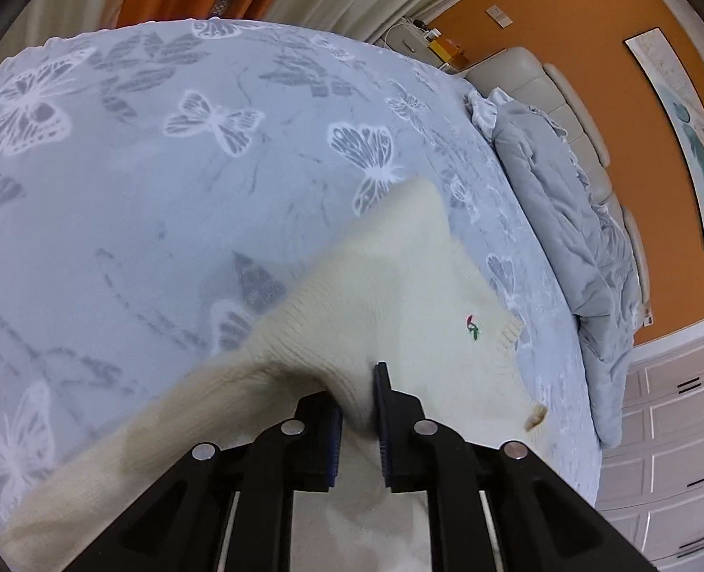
(1) So how far away from us is the surface at (412, 405) in this picture, in cm? A rough figure will do. Answer in JSON.
Solution: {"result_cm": 9}
(2) What's the straight distance from the surface at (232, 358) over to the rumpled grey duvet at (573, 200), in cm? A rough figure will do. Answer in JSON.
Solution: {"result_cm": 104}
(3) Which is the closer of the two, the blue butterfly-print bedspread at (168, 200) or the cherry embroidery at (472, 327)? Answer in JSON.
Solution: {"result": "blue butterfly-print bedspread"}
